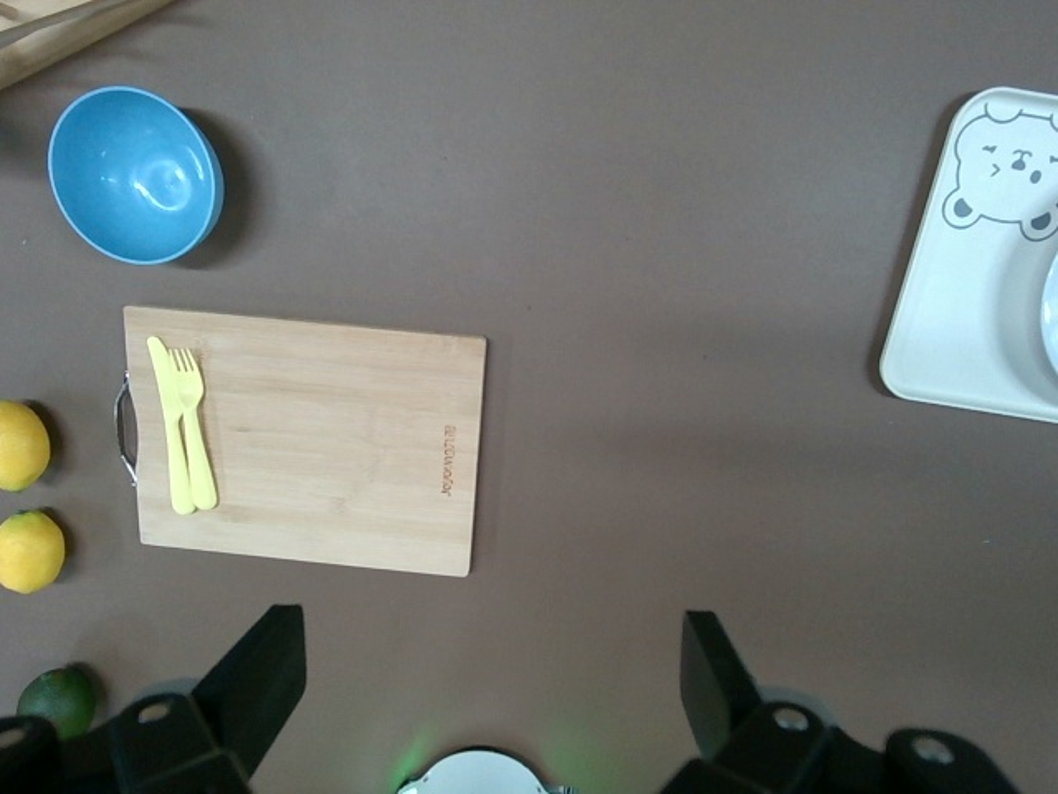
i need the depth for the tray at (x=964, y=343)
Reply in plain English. From where the picture was taken, the tray at (x=964, y=343) is about 22.8 inches away.
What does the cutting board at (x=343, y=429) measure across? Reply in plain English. The cutting board at (x=343, y=429) is approximately 12.8 inches in width.
